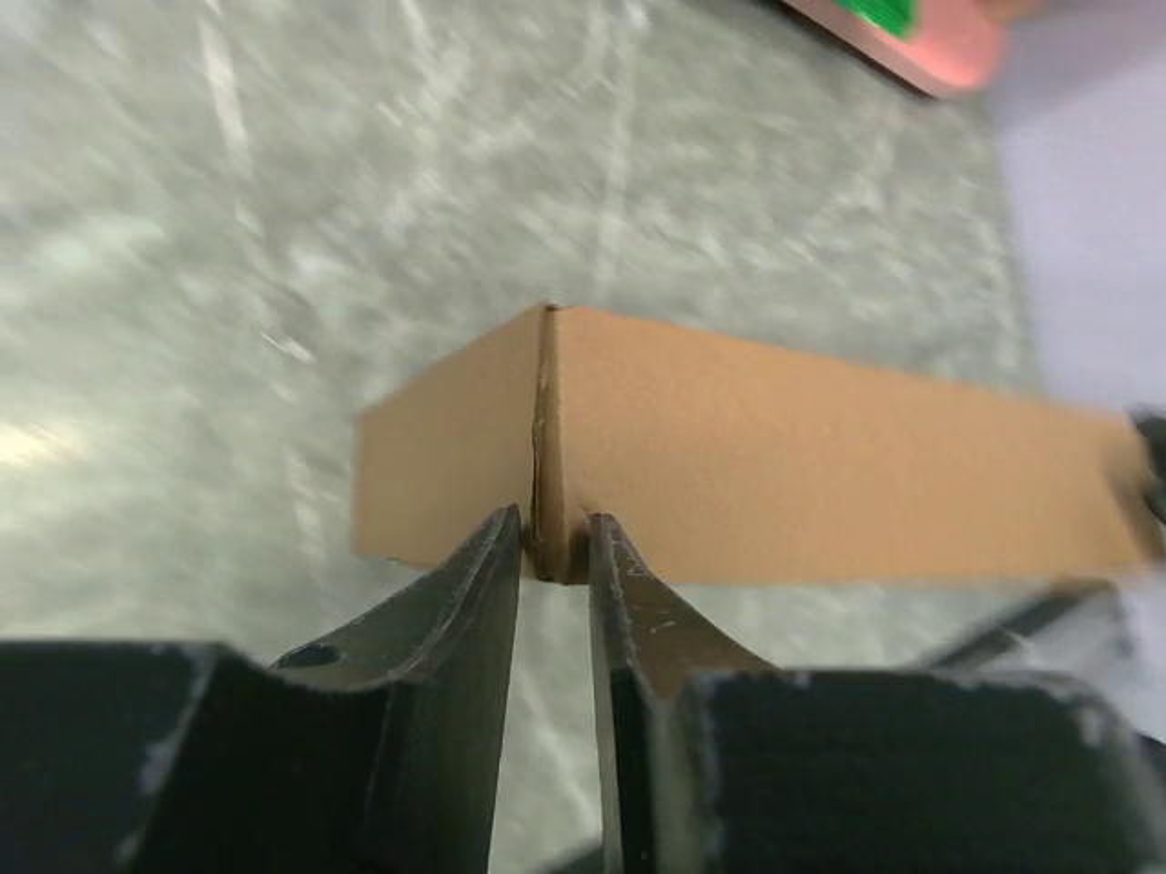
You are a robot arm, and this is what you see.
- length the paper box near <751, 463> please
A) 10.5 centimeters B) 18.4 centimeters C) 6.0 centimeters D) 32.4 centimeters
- D)
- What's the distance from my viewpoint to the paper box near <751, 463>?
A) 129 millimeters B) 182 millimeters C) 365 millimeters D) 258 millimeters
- B)
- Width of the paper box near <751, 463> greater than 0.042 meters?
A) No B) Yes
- B)
